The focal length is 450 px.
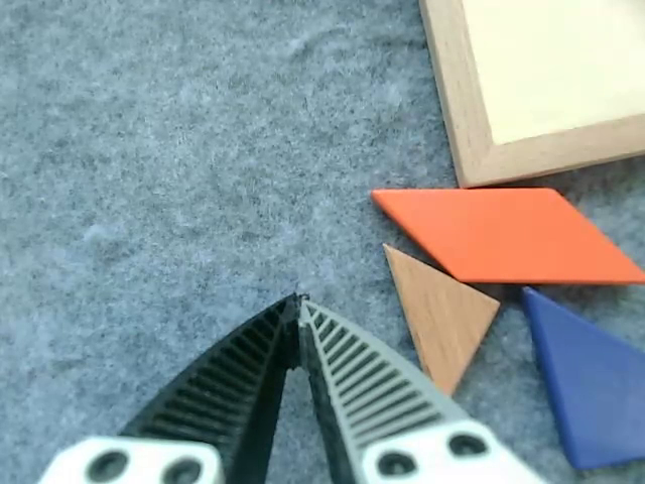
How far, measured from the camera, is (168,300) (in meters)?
0.139

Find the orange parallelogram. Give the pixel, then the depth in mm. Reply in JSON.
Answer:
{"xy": [504, 235], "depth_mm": 120}

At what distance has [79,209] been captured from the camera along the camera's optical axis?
144 millimetres

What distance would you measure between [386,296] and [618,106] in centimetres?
7.9

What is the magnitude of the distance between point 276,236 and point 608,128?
9.4cm

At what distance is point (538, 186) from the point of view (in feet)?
0.420

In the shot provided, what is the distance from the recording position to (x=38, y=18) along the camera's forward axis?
152mm

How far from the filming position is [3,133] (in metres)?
0.150

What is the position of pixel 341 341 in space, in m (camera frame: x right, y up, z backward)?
(0.004, -0.023, -0.106)

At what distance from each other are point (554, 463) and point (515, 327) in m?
0.038

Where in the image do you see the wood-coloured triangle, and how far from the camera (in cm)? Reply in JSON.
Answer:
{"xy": [440, 316], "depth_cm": 12.0}

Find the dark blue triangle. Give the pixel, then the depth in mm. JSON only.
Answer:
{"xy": [595, 387], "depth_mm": 114}

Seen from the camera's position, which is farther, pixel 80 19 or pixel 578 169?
pixel 80 19

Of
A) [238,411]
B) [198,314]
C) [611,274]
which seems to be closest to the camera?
[238,411]

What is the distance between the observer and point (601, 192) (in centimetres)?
12.6

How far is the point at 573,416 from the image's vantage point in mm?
115

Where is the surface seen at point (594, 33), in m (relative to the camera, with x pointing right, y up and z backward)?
(0.075, 0.058, -0.126)

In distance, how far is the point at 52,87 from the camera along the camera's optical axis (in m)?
0.149

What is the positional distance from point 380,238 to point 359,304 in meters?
0.020

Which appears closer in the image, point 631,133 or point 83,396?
point 631,133
